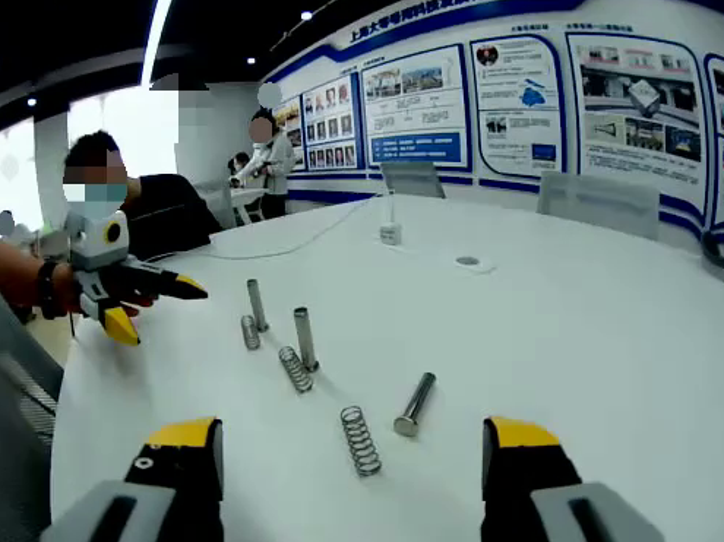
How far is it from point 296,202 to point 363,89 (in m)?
2.030

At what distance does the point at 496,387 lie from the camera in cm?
21.7

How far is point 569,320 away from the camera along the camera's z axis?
0.292 m

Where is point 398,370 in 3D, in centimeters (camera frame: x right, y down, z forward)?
(3.1, 8.4, 25.0)

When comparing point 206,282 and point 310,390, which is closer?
point 310,390

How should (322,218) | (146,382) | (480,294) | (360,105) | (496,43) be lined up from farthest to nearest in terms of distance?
(360,105) → (496,43) → (322,218) → (480,294) → (146,382)

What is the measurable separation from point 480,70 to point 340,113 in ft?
5.695

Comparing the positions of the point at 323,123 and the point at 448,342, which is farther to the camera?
the point at 323,123

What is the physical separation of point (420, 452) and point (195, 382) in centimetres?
20.0

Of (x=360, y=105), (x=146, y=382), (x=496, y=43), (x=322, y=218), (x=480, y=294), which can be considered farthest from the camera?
(x=360, y=105)

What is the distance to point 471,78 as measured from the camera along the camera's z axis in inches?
73.95

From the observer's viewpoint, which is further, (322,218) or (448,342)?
(322,218)

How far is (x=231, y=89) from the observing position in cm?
400.6

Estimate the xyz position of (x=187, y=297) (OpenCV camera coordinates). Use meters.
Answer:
(-0.213, 0.032, 0.334)

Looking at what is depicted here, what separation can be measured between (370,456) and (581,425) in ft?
0.505

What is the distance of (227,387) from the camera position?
0.760ft

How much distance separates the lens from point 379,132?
277.2 cm

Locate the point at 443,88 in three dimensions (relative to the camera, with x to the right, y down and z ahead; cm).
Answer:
(66.1, -146.1, 209.4)

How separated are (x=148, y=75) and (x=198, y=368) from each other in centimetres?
439.5

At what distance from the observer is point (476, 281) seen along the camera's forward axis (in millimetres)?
411

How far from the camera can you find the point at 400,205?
104.8 centimetres

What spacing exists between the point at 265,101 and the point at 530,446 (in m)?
5.317

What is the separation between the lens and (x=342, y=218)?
876 millimetres
